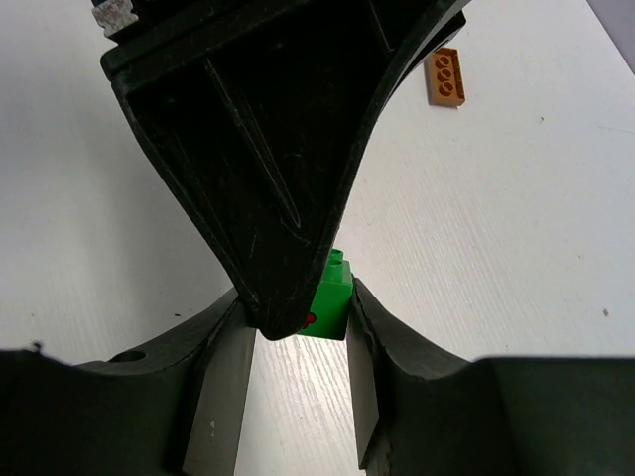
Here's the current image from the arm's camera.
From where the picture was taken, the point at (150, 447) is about 61 mm away.
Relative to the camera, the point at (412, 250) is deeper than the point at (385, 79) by 245 mm.
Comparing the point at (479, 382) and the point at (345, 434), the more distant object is the point at (345, 434).
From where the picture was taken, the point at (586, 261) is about 371 mm away.
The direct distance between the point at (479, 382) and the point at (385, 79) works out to 75 mm.
